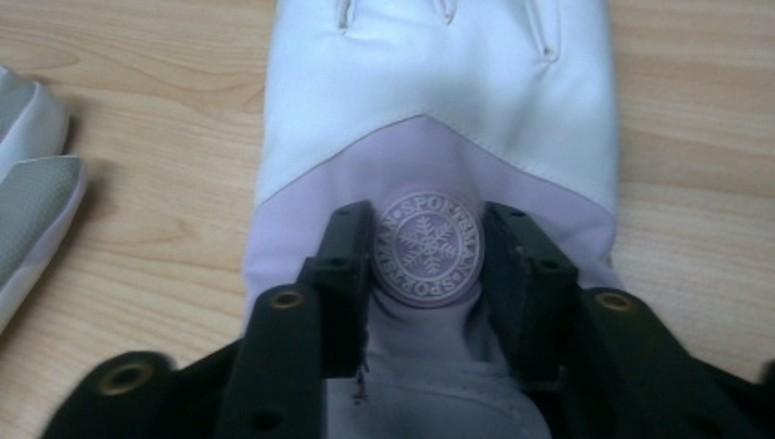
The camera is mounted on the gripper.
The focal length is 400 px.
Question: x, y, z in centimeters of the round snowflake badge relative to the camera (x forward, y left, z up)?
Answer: (9.1, -0.9, -0.6)

